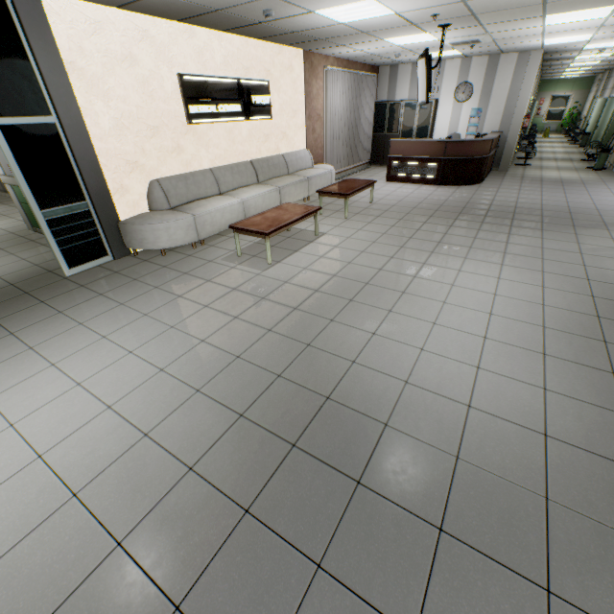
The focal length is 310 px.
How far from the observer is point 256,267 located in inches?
187

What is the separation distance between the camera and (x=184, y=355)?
305 cm

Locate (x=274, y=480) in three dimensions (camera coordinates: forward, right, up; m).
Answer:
(1.99, -0.21, -1.12)

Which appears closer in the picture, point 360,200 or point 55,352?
point 55,352

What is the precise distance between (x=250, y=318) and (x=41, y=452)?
2.05 m

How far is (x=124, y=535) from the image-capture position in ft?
5.74

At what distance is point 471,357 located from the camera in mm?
2895

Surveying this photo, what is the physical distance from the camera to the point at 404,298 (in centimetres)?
382

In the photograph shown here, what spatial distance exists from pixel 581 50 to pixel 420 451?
1384cm

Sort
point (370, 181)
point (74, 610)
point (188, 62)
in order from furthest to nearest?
point (370, 181), point (188, 62), point (74, 610)

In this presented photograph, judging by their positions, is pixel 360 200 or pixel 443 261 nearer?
pixel 443 261

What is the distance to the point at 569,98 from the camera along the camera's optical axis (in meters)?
21.4

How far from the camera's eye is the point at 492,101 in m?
10.1

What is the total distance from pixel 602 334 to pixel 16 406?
548 centimetres

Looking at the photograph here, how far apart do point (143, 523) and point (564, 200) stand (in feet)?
32.0

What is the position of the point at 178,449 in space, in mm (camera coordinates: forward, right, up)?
(2193, -915, -1018)

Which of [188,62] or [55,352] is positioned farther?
[188,62]

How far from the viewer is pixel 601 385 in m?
2.56

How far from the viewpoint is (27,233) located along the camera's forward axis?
6.54 metres

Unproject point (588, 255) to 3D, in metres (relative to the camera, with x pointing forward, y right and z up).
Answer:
(4.70, 4.31, 0.79)

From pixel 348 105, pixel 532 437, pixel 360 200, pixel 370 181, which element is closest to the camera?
pixel 532 437

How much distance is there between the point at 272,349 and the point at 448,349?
67.9 inches
